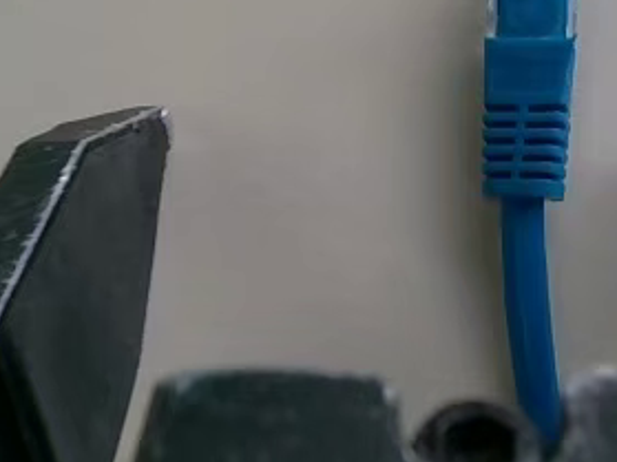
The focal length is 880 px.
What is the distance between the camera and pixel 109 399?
8.3 cm

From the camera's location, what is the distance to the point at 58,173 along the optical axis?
2.97 inches

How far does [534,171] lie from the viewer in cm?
10.5

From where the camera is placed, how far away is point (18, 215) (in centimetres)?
7.1

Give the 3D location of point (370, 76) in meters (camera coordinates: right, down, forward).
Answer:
(0.009, -0.021, 0.118)

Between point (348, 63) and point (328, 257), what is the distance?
2.7cm

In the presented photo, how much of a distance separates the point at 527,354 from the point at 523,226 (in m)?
0.015

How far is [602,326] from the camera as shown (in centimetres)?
10.8

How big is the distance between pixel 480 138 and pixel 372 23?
0.023 metres

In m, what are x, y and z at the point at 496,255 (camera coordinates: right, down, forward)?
(0.024, 0.003, 0.112)

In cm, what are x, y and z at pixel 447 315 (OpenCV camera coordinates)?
(1.8, 1.0, 11.1)

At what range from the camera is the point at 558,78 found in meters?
0.105

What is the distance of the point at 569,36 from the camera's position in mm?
106

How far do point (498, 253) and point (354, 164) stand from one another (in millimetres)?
22

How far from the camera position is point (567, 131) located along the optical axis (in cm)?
10.6

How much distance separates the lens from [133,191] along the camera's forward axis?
3.58 inches
